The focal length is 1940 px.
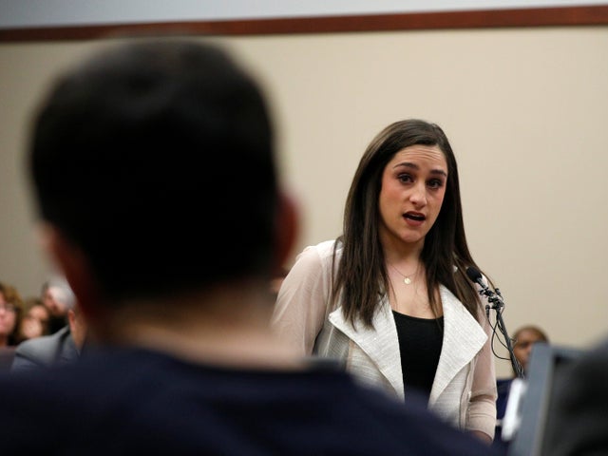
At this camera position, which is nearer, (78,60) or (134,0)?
(78,60)

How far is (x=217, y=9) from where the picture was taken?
1286cm

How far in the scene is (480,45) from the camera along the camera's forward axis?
11.9 meters

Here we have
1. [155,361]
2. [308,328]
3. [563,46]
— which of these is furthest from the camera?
[563,46]

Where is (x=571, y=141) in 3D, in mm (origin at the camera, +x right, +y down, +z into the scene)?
(1584, -515, 11523)

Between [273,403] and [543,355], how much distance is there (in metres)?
0.82

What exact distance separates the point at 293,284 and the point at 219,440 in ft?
11.8

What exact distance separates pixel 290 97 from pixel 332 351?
8048 millimetres

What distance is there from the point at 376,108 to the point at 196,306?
11.0 meters

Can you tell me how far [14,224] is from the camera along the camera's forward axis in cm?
1449

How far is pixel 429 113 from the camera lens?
12.1 metres

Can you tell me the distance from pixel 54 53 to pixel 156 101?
1283 cm

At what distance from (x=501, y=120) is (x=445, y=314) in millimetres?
6868

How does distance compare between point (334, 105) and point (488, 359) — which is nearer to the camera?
point (488, 359)

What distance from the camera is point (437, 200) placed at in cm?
526

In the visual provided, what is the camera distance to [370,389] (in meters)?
1.51

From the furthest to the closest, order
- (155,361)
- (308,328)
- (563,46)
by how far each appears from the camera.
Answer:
(563,46) → (308,328) → (155,361)

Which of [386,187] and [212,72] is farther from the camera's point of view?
[386,187]

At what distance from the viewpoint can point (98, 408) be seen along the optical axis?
1.29 m

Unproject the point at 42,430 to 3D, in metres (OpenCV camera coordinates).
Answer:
(-0.17, 0.14, 1.30)

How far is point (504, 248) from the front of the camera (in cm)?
1169

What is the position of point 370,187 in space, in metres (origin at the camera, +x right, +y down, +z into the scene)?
(0.18, -0.11, 5.25)

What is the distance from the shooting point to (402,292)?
5.08 metres
